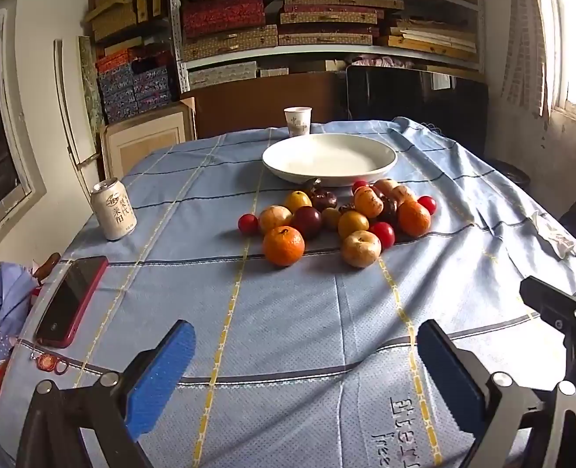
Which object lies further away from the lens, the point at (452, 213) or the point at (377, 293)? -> point at (452, 213)
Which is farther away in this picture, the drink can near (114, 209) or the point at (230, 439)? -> drink can near (114, 209)
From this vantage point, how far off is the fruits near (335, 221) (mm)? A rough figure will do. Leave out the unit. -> 335
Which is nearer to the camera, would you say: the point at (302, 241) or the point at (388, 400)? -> point at (388, 400)
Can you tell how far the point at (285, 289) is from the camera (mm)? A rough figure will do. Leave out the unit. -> 266
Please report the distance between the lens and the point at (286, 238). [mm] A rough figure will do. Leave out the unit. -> 284
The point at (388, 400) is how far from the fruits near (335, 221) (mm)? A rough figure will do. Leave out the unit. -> 228
